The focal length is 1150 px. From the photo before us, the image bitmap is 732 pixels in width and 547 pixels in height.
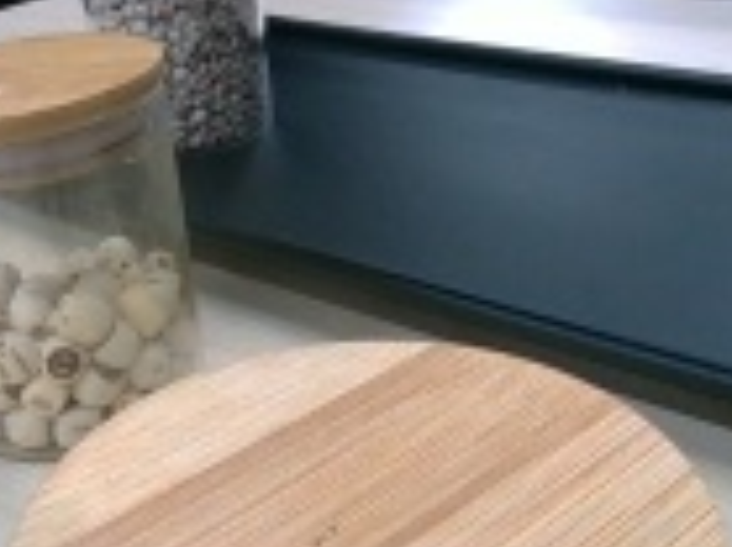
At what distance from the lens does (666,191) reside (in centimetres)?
38.6

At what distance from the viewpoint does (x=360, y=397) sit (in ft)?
0.509

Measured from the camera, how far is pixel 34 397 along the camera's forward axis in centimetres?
27.6

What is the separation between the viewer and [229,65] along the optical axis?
0.435m

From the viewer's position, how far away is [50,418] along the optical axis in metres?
0.279

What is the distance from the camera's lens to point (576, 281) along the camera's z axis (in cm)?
33.3

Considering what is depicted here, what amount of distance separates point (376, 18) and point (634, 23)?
5.58 inches

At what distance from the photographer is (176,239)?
0.292 m

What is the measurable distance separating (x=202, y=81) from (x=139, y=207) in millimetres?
169

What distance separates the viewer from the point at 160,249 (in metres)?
0.283

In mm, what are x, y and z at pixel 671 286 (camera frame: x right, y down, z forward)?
(84, 3, 326)

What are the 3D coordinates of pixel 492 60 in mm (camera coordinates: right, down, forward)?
(56, -98, 524)

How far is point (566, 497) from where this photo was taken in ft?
0.445

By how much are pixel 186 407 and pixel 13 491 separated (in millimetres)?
138

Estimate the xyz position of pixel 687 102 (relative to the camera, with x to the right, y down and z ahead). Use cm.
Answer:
(12.6, -6.9, 46.3)

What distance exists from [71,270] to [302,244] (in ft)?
0.344

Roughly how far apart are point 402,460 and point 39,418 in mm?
160

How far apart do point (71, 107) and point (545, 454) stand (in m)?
0.150
